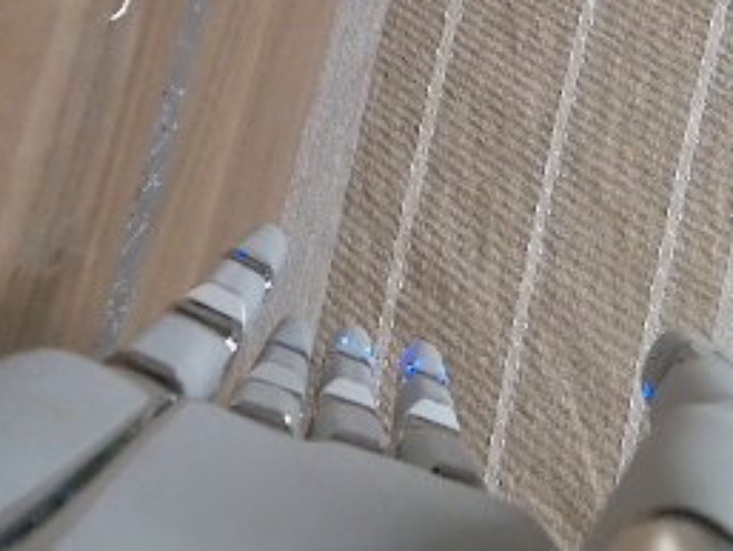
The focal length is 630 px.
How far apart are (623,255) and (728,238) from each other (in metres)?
0.086

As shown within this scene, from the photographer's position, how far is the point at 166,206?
11.23 inches

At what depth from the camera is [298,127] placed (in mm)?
485

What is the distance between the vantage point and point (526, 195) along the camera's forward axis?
498 mm

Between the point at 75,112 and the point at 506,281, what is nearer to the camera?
the point at 75,112

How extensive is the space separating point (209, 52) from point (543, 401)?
1.133 ft

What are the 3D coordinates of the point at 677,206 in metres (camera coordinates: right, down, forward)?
(0.250, -0.051, 0.494)

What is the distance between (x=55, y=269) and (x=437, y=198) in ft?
1.101

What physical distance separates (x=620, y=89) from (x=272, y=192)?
0.940ft

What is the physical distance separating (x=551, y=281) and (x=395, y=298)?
0.125m

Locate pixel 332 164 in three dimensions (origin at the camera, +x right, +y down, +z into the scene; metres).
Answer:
(-0.025, -0.081, 0.506)

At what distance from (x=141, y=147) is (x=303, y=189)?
26.2 centimetres

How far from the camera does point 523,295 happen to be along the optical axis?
0.495 metres

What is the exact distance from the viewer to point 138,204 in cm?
25.8

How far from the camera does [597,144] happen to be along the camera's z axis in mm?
498

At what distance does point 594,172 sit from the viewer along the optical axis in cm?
49.7

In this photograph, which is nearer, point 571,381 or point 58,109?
point 58,109

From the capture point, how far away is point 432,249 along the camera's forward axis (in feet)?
1.637

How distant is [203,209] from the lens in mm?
334

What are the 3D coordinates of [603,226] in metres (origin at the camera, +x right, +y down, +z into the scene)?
(0.190, -0.036, 0.495)
